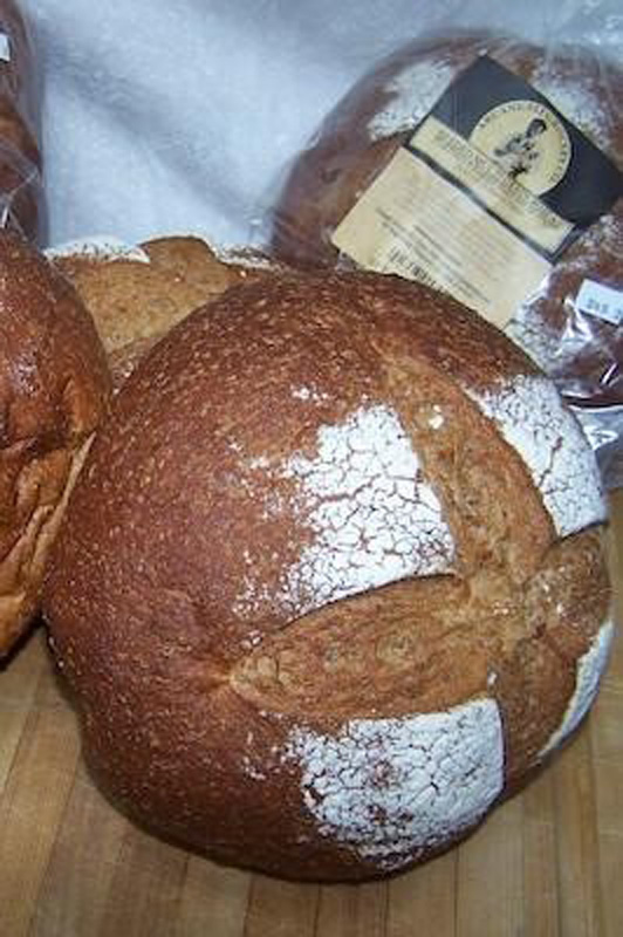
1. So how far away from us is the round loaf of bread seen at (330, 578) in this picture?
The camera is 86.6 centimeters from the round loaf of bread seen at (330, 578).
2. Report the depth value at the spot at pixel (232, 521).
Somewhere near 87.5 centimeters.
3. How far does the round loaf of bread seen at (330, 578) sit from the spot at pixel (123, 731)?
It comes to 11.5 centimeters.
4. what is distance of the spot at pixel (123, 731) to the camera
Maybe 90.2 centimeters.
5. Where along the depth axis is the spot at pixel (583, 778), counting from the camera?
100.8 centimeters, roughly.
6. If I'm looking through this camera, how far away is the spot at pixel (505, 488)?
It's roughly 90.5 centimeters from the lens.
